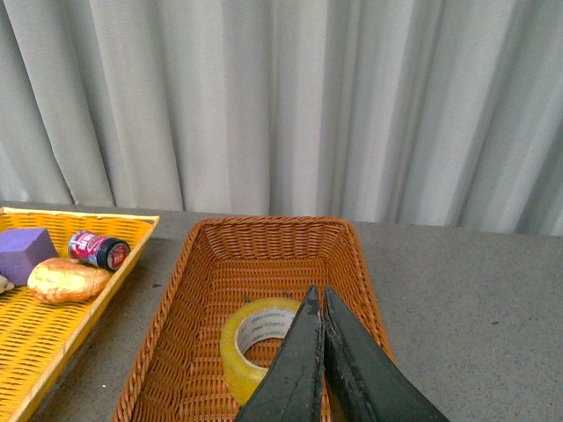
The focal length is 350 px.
Q: the brown basket near (220, 263) or the tape near (255, 338) nearer to camera
a: the brown basket b: the tape
A: b
Q: What is the distance between the tape near (255, 338) and the brown basket near (220, 263), measured point to point?
a: 40 cm b: 26 cm c: 17 cm
A: c
Q: Give me the direct distance from the spot at (202, 198) to the spot at (500, 43).
a: 39 cm b: 56 cm
A: b
Q: depth from camera for the spot at (110, 314)
a: 76 cm b: 46 cm
A: b
Q: Compare the depth of the spot at (56, 119) and the spot at (500, 43); which is closer to the camera?
a: the spot at (500, 43) b: the spot at (56, 119)
A: a
Q: How far off is the spot at (149, 247) from whoever took this picture?
a: 180 cm b: 104 cm c: 60 cm
A: c
Q: Of the two, the spot at (202, 198) and the spot at (329, 241), which is closest to the camera?
a: the spot at (329, 241) b: the spot at (202, 198)
A: a
